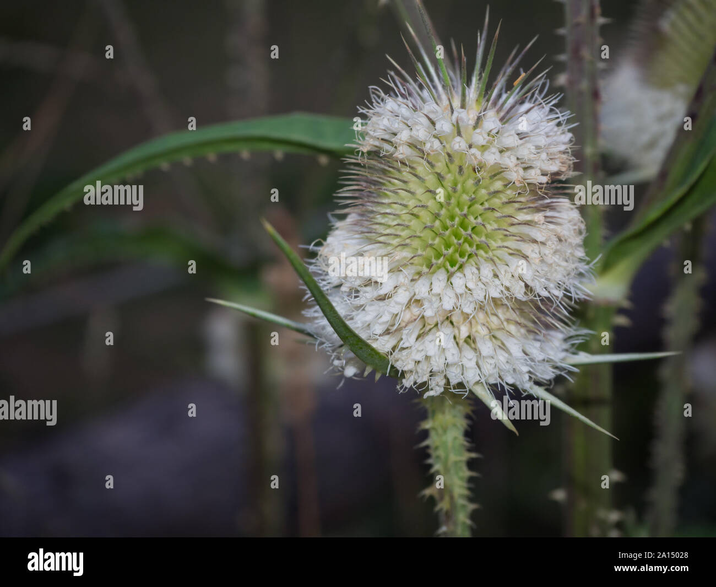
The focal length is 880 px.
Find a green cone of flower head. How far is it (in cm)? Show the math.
Location: (456, 232)
Opposite edges: (450, 387), (484, 28)
Apparent span = sqrt((484 - 450)^2 + (387 - 28)^2) = 361 px
Real span: about 6.5 cm
Depth = focal length * real span / apparent span = 880 * 6.5 / 361 = 15.8 cm
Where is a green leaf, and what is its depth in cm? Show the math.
Location: (333, 313)
Opposite edges: (261, 220), (396, 377)
Apparent span = sqrt((396 - 261)^2 + (377 - 220)^2) = 207 px
Real span: about 3.4 cm
Depth = focal length * real span / apparent span = 880 * 3.4 / 207 = 14.5 cm
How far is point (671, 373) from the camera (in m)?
0.209
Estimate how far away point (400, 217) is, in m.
0.162
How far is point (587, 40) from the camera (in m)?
0.162
